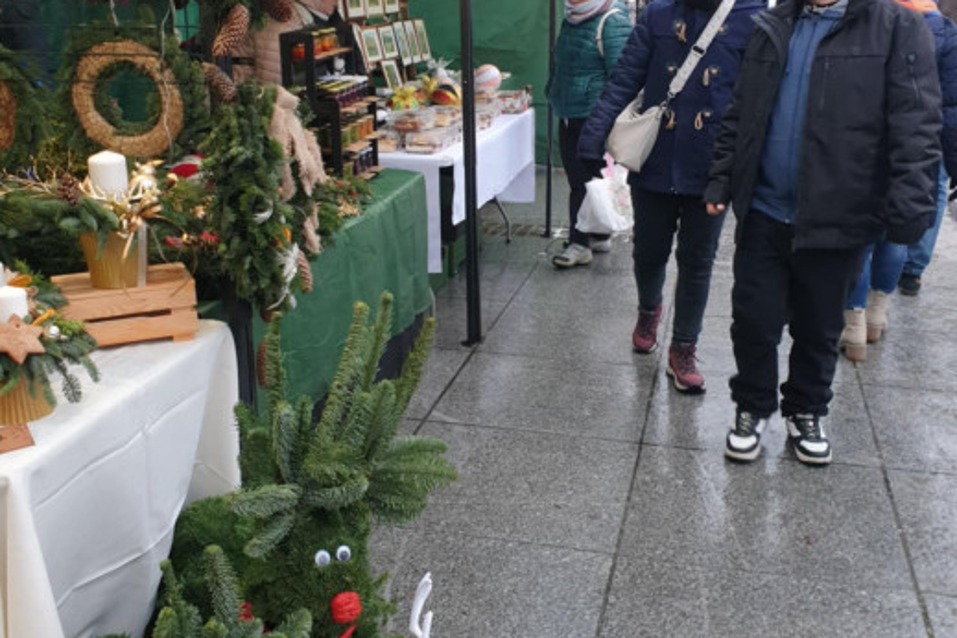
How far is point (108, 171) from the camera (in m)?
2.184
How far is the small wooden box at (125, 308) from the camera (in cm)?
216.6
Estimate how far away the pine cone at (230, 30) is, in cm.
223.0
